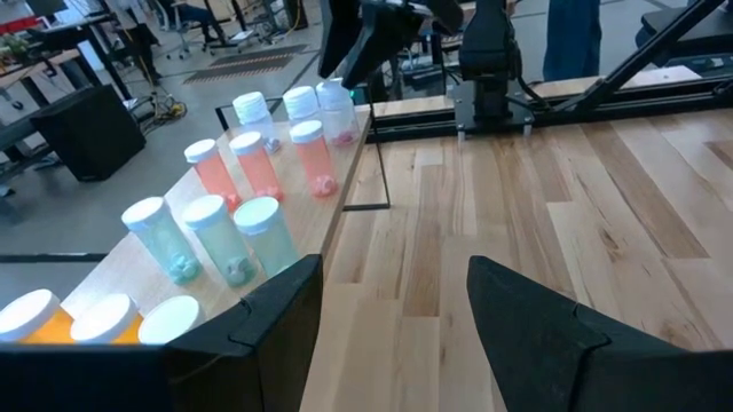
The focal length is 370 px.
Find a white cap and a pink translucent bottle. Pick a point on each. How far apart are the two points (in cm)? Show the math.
White cap: pixel (176, 315), depth ≈ 16.3 cm
Pink translucent bottle: pixel (306, 132), depth ≈ 30.1 cm
Offset across the image ≈ 11.5 cm
Depth offset = 30.1 - 16.3 = 13.8 cm
Distance = sqrt(offset across the image^2 + depth offset^2) = sqrt(11.5^2 + 13.8^2) = 18.0 cm
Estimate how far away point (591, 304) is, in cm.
35.4
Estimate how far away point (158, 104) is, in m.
3.820
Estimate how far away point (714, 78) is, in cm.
59.1
